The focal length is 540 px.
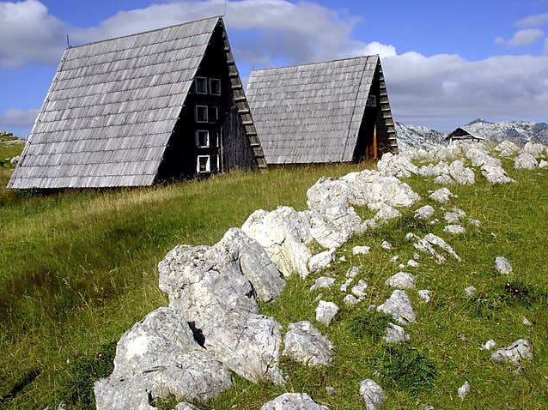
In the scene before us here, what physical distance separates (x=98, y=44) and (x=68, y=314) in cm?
1756

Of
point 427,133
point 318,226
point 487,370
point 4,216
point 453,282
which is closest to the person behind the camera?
point 487,370

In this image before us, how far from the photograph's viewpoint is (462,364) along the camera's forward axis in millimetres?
5879

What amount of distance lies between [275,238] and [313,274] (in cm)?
91

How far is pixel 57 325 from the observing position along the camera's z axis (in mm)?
8784

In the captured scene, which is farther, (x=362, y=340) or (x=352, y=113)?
(x=352, y=113)

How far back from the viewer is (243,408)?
569 cm

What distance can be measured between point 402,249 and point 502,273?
1482 millimetres

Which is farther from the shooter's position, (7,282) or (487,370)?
(7,282)

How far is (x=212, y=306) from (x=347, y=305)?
5.82ft

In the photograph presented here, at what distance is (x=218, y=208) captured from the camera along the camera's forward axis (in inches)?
532

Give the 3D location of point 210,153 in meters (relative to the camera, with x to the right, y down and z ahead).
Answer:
(-2.35, -1.91, 20.46)

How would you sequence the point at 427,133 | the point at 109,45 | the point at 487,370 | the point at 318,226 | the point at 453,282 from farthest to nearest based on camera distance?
1. the point at 427,133
2. the point at 109,45
3. the point at 318,226
4. the point at 453,282
5. the point at 487,370

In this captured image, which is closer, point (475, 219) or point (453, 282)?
point (453, 282)

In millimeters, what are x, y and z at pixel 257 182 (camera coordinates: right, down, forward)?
(-511, -704, 16867)

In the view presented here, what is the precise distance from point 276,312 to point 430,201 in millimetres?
4264

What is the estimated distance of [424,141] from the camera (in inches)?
2125

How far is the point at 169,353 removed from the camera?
626 centimetres

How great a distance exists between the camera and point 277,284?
7.99 metres

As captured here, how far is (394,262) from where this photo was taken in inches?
307

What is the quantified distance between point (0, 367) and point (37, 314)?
4.90ft

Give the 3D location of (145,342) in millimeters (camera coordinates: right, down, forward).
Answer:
(-1485, 1602, 6333)

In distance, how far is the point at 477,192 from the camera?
1053 centimetres
